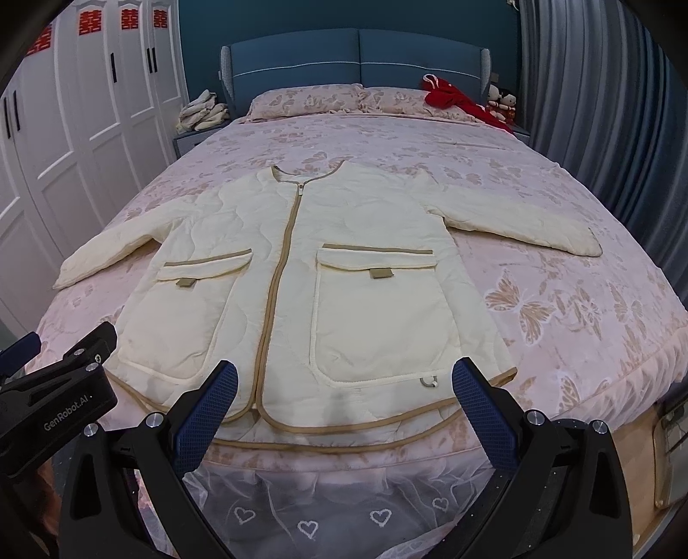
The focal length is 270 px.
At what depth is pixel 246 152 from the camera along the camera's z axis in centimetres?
82.9

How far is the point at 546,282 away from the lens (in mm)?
351

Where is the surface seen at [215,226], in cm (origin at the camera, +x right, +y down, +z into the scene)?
(-22.8, -10.9, 42.1)

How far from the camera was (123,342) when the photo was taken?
0.800 feet

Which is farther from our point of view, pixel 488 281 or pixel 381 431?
pixel 488 281

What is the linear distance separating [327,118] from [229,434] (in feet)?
4.59

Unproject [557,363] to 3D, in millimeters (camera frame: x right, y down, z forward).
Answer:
(271, 95, 254)

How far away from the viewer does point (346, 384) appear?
22.9 cm

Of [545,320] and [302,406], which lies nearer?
[302,406]

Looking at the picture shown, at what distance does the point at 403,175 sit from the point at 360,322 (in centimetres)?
43.9

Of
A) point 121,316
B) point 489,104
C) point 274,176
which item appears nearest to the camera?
point 121,316

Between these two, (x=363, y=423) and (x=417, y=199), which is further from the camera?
(x=417, y=199)

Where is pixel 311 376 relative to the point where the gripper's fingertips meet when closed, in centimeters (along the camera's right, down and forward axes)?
(-3.2, 4.3, 10.5)

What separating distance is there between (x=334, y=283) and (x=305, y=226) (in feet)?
0.47

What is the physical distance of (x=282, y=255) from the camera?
0.37 m

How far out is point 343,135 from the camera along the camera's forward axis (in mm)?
909

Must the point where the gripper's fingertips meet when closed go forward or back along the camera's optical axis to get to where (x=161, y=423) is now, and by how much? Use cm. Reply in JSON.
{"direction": "back", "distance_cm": 6.6}

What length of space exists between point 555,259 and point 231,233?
0.59m

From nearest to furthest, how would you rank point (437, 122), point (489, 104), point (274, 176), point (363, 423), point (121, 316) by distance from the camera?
point (363, 423) → point (121, 316) → point (274, 176) → point (437, 122) → point (489, 104)

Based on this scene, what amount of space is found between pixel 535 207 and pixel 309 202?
0.53 meters

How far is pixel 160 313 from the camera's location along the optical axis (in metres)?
0.28

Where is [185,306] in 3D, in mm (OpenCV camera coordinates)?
(-199, 21, 289)

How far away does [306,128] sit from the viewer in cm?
101.4

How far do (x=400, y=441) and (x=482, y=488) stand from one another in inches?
4.23

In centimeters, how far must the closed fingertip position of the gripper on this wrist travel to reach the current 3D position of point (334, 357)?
12.0

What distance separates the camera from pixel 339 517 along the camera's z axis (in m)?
0.18

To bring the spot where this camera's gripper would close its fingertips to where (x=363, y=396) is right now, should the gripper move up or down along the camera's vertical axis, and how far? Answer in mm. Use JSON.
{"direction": "down", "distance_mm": 57}
